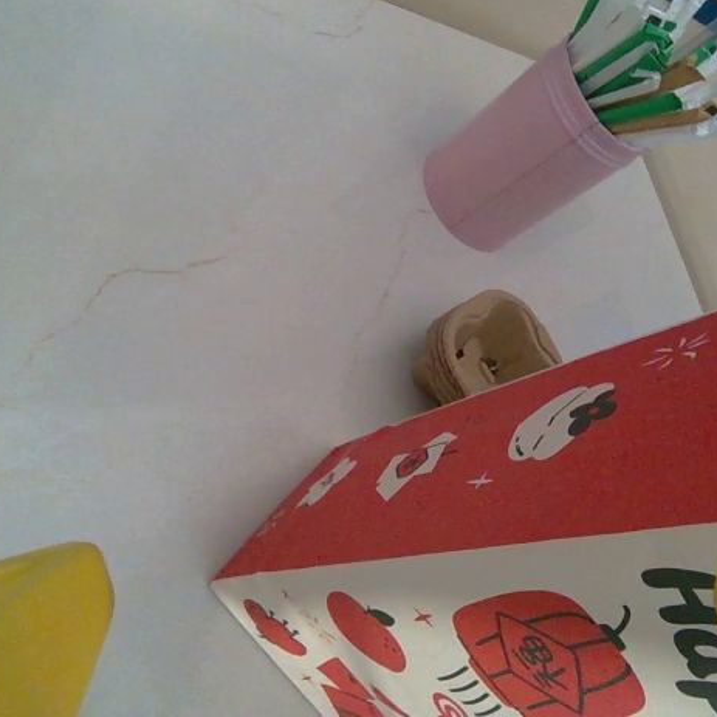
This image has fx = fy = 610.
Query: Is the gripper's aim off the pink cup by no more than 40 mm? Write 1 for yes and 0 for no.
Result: 0
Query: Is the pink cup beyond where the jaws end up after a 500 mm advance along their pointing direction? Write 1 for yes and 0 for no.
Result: 0
